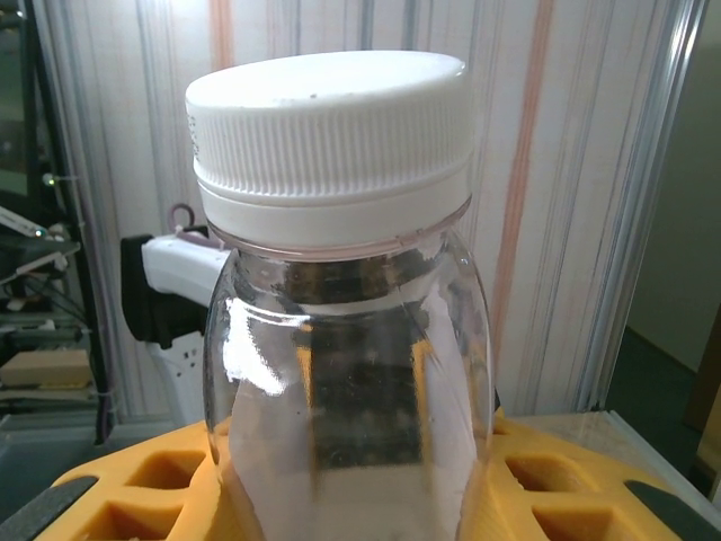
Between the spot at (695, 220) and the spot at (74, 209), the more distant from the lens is the spot at (695, 220).
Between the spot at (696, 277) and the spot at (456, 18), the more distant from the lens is the spot at (696, 277).
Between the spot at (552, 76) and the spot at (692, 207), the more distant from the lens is the spot at (692, 207).
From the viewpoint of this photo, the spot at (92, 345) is 784mm away.
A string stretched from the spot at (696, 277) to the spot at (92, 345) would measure 2735mm.
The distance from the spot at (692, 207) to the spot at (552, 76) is 2113mm.
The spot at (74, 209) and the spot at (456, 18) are 690mm apart.
